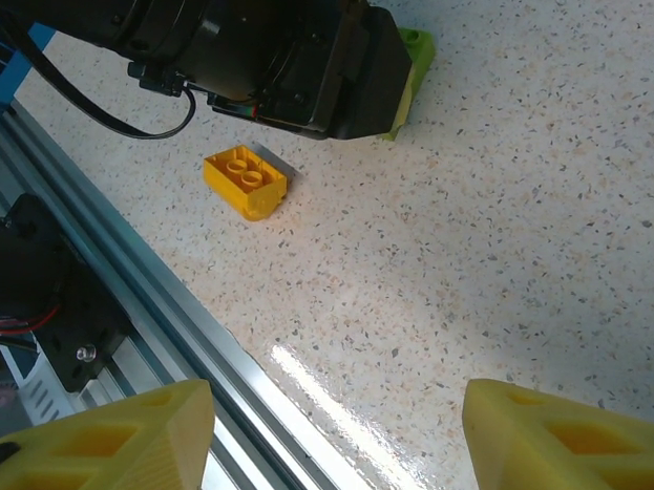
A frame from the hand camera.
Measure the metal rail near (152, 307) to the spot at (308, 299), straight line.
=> It's about 13.0cm.
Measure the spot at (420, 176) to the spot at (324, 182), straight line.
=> It's about 6.2cm.
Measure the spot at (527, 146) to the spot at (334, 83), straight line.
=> It's about 12.4cm.
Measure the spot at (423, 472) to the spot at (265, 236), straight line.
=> It's about 16.7cm.
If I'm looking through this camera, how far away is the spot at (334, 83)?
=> About 15.7cm.
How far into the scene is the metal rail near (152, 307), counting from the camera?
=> Approximately 30.5cm.
